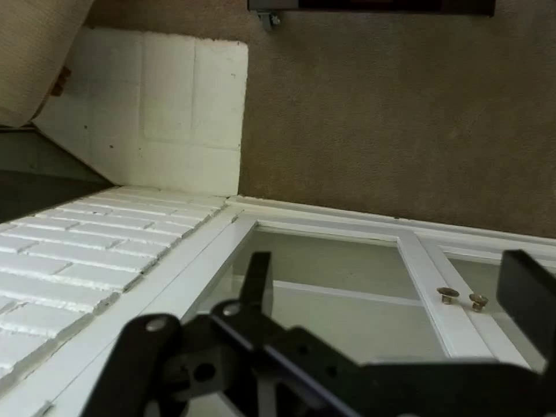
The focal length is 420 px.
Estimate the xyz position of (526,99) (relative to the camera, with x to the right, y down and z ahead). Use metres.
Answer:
(0.476, -0.209, 0.785)

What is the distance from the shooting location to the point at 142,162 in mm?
934

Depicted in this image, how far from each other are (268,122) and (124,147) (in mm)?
315

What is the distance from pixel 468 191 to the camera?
84.0cm

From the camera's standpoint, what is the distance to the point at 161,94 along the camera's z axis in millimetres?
892

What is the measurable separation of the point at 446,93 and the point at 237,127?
1.380ft

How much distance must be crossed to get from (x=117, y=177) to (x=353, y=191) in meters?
0.511

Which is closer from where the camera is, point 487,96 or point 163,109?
point 487,96

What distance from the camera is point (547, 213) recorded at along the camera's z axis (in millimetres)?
825

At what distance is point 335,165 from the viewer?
2.856 ft

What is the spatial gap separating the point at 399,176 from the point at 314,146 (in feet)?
0.607

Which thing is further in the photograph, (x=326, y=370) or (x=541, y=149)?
(x=541, y=149)

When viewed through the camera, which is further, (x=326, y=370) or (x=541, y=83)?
(x=541, y=83)

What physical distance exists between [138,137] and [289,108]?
1.078 ft

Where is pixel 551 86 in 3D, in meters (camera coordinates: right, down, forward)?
(0.519, -0.232, 0.773)

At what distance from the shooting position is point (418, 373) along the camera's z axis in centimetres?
9.1

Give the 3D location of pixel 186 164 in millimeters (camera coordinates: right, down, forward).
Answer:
(-192, -94, 919)

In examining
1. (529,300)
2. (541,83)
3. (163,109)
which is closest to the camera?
(529,300)

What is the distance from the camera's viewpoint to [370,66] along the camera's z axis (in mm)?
816

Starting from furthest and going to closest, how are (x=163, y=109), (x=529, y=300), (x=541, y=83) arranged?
(x=163, y=109) → (x=541, y=83) → (x=529, y=300)

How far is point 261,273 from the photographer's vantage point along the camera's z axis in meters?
0.140

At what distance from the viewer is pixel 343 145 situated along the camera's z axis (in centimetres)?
85.9

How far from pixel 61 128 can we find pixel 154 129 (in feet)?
0.674
